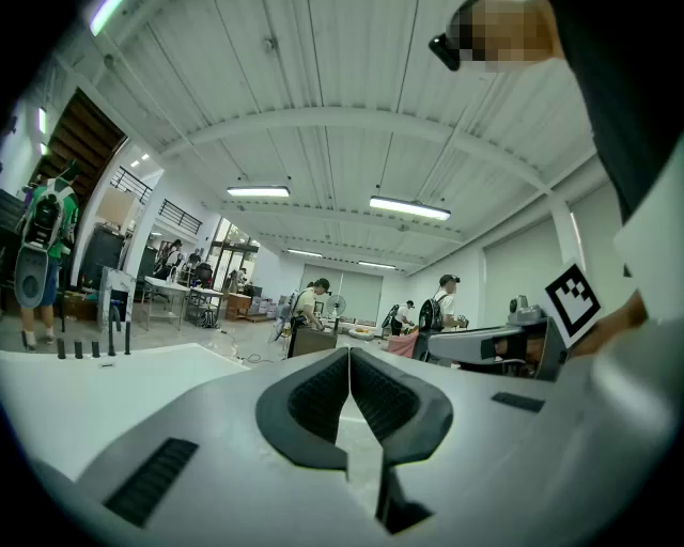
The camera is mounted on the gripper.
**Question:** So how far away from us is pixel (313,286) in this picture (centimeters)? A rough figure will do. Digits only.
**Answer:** 236

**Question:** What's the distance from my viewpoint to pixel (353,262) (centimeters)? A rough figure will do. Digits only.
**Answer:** 511

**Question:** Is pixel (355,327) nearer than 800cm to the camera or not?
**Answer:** Yes

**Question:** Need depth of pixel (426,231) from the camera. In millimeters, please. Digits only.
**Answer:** 3000

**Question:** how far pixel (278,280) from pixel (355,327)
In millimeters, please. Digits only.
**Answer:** 3001

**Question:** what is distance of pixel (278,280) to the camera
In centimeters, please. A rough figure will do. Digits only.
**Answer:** 516

